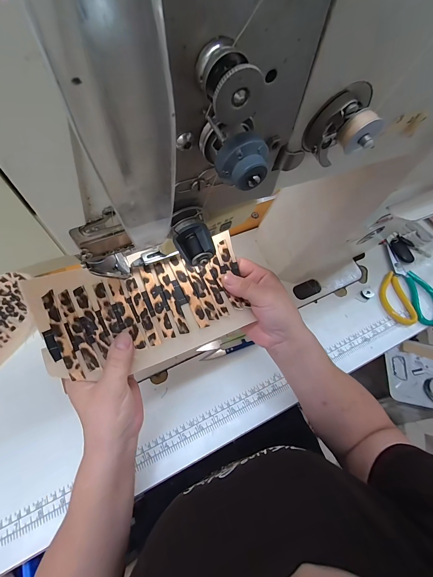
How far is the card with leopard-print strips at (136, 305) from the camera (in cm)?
27.1
